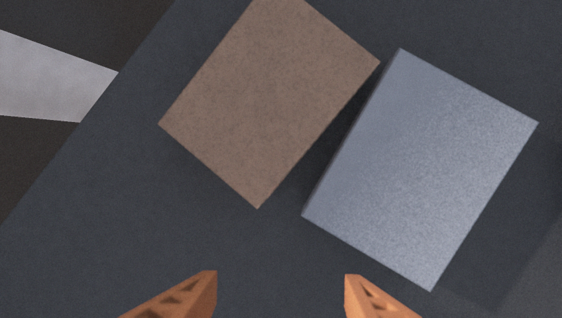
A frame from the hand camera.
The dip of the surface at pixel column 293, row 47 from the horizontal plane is 0 degrees.
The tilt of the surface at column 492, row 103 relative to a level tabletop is 1 degree.
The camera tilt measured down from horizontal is 83 degrees.
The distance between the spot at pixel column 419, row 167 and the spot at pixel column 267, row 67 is 8 cm.
